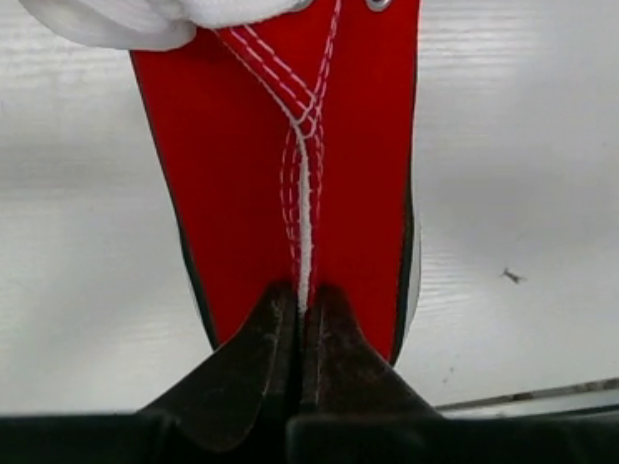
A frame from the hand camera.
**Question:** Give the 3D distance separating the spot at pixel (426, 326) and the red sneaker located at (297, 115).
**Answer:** About 25.9 centimeters.

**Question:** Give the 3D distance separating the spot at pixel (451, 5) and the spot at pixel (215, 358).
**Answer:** About 28.4 centimeters.

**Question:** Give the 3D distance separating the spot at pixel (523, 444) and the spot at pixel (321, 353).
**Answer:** About 6.8 centimeters.

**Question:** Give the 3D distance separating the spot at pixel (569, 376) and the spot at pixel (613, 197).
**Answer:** About 10.9 centimeters.

